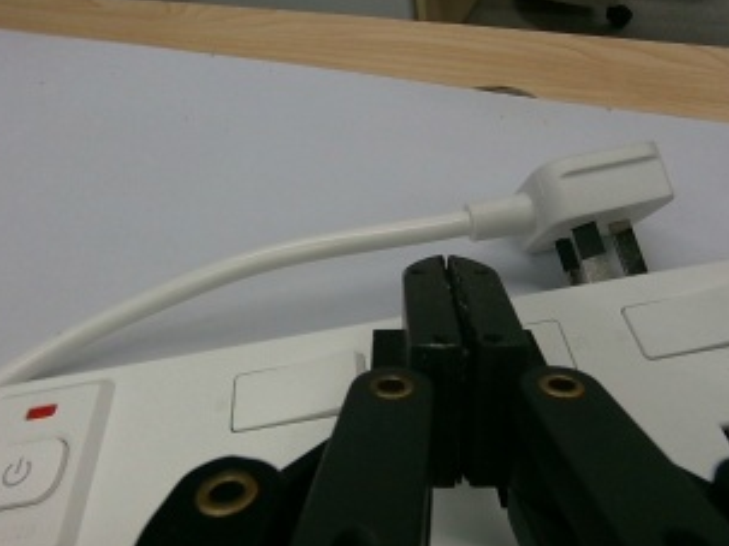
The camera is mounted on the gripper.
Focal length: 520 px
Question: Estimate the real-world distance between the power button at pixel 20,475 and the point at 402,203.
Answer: ~12.9 cm

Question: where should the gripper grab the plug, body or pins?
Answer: by the body, not the pins

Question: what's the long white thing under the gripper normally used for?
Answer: powering several devices from one outlet

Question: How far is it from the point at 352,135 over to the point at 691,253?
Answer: ~13.2 cm

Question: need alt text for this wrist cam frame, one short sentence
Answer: A black robot gripper hovers over a white power strip with a white plug and cable beside it.

